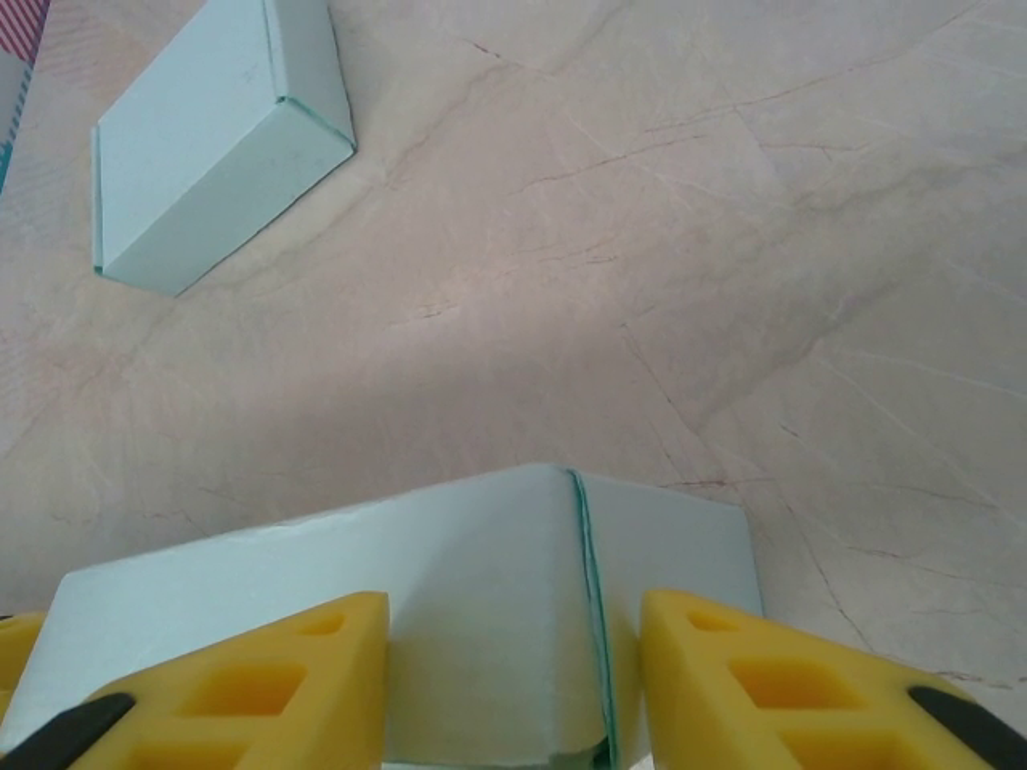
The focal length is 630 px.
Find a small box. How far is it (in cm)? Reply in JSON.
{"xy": [233, 124], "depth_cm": 27.5}
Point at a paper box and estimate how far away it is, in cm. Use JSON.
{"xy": [515, 573], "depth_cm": 8.7}
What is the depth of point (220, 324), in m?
0.33
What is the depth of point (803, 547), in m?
0.16
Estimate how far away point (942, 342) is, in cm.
15.6
